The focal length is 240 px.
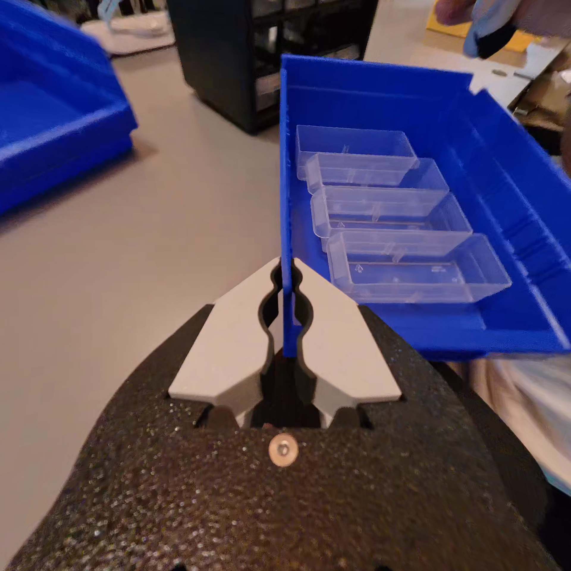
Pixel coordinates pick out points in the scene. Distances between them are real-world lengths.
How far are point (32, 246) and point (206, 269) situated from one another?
168mm

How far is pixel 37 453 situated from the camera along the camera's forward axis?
0.510ft

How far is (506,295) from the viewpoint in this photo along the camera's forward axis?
20.4 centimetres

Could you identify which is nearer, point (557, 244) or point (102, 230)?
point (557, 244)

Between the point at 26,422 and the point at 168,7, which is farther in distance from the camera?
the point at 168,7

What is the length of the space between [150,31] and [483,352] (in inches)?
30.20

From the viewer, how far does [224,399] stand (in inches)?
2.52

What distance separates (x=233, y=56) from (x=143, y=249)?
0.253 meters

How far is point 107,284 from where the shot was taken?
0.717 ft

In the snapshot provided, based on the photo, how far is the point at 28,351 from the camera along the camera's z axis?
0.185m

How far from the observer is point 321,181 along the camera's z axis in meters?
0.256

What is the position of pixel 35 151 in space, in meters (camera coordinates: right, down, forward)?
(-0.241, -0.129, 0.231)

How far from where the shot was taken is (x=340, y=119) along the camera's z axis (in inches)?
11.57

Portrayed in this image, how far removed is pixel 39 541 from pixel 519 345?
0.227m

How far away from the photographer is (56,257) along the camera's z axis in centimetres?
22.8

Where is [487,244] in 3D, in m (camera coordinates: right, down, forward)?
(0.180, -0.036, 0.213)

